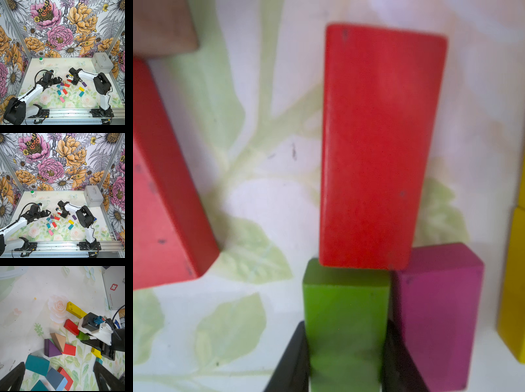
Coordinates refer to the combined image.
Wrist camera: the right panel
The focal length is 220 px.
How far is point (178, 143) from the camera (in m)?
0.071
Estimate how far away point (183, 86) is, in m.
0.066
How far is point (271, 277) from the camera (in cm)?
8.9
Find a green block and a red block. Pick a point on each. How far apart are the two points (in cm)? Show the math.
Green block: at (344, 295), depth ≈ 7.4 cm
Red block: at (379, 146), depth ≈ 5.9 cm
Difference in the image plane ≈ 4.4 cm
Depth difference = 7.4 − 5.9 = 1.5 cm
Distance = √(difference in the image plane² + depth difference²) = √(4.4² + 1.5²) = 4.6 cm
